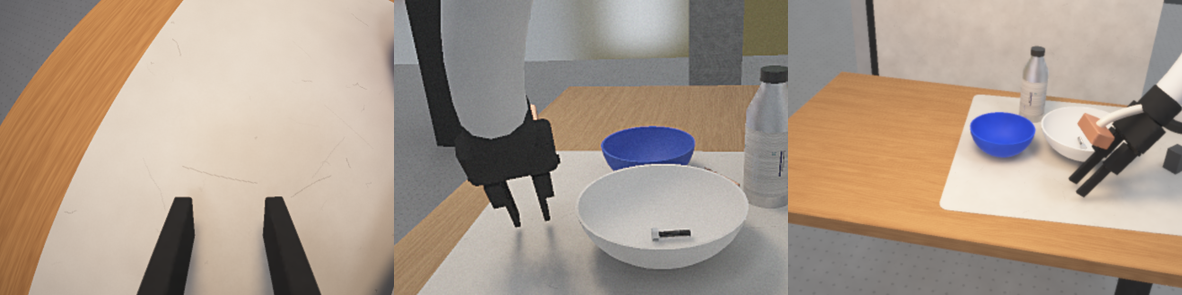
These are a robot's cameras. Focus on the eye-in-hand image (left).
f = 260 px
Prompt: What's the range from the camera to the spot at (338, 62) in millimeters? Leave out the unit.
Response: 141

Prompt: What distance separates the spot at (338, 62) from the spot at (44, 197) in millimeters? Leave out the unit.
Response: 193

Prompt: The spot at (176, 13) is how far from the camera in millimeters? Leave out the unit.
Response: 159

Prompt: Is the spot at (307, 33) nearer to the point the photo was taken from than the spot at (44, 197)? Return a boolean.
Response: False

Prompt: dist the spot at (351, 139) to the spot at (307, 33) in millimeters? Leave out the unit.
Response: 79

Prompt: Please tell me the depth of the spot at (351, 139) as seen from the camera. [millimeters] Leave out the unit.
Response: 124

Prompt: What is the distance between the camera and the spot at (72, 114) in millimeters? Leave out the unit.
Response: 138

Prompt: distance from camera to the spot at (39, 106) in millimeters? Leave out the unit.
Response: 142

